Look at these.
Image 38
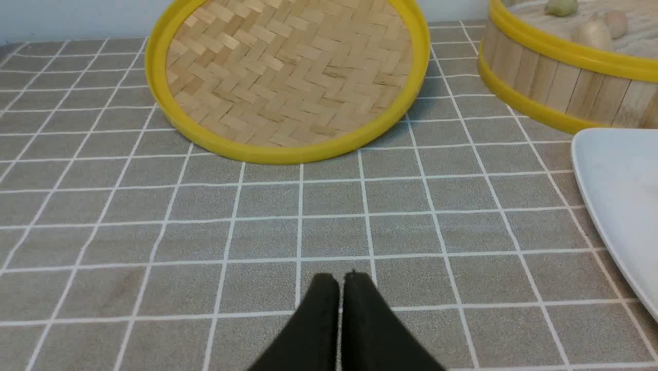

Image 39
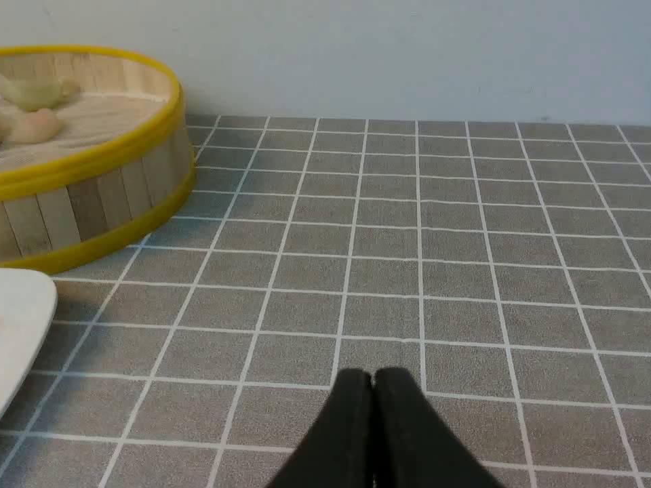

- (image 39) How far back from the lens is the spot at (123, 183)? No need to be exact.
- 0.41 m
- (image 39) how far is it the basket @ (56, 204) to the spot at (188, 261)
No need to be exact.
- 0.09 m
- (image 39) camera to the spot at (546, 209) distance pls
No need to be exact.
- 0.45 m
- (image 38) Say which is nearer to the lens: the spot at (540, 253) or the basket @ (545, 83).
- The spot at (540, 253)
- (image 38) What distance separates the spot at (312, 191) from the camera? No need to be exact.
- 0.35 m
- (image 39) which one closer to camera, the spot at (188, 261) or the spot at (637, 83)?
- The spot at (188, 261)
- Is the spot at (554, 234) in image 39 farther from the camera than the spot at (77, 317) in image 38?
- Yes
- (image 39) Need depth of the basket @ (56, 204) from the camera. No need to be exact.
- 0.38 m
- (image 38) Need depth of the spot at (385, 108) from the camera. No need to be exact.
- 0.40 m
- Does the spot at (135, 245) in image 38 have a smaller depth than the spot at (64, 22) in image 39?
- Yes
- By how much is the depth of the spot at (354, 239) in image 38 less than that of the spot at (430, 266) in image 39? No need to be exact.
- 0.09 m
